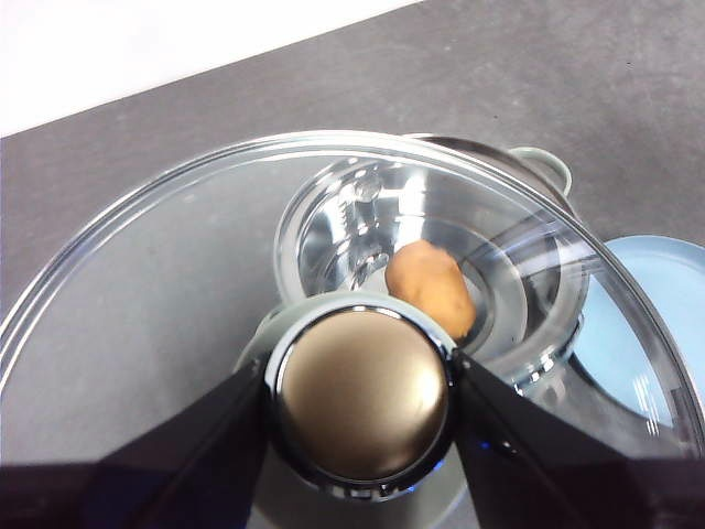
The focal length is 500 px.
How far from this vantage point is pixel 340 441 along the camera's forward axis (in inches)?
3.98

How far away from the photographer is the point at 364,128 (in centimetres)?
66.0

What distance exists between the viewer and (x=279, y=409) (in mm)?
105

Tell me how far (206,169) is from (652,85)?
2.309 ft

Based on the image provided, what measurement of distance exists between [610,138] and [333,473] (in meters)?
0.643

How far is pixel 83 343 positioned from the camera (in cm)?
50.2

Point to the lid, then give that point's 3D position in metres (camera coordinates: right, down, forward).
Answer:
(166, 287), at (-0.204, 0.023, 0.529)

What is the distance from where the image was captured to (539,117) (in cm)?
65.2

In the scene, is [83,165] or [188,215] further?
[83,165]

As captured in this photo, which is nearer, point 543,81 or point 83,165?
point 83,165

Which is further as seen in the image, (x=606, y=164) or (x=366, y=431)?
(x=606, y=164)

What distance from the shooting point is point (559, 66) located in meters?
0.708

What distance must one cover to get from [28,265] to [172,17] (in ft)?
1.202

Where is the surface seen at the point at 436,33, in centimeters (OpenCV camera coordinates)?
(11.6, -35.4, 76.9)

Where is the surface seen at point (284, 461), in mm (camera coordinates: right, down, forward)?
(-16, 41, 104)

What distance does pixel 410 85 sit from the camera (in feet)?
2.307

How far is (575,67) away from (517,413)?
73.4 centimetres

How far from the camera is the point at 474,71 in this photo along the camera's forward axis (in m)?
0.713
